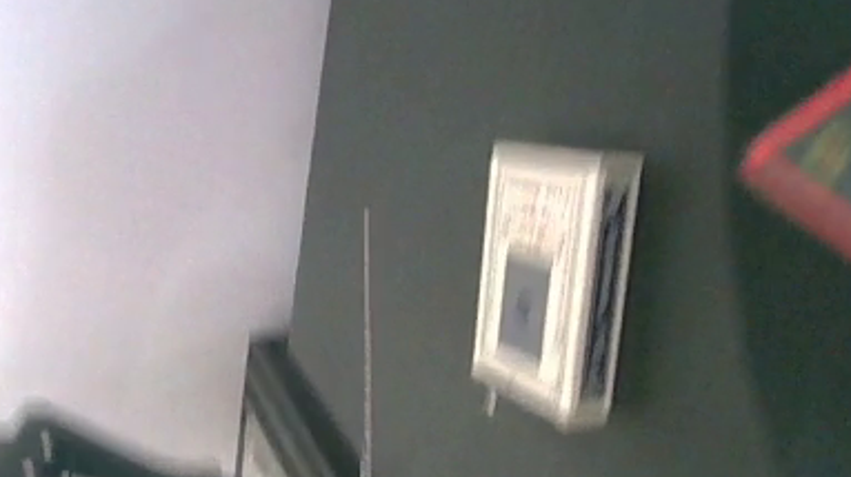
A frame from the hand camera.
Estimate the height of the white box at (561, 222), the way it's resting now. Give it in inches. Roughly 0.8 inches.
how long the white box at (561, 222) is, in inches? Roughly 3.8 inches.
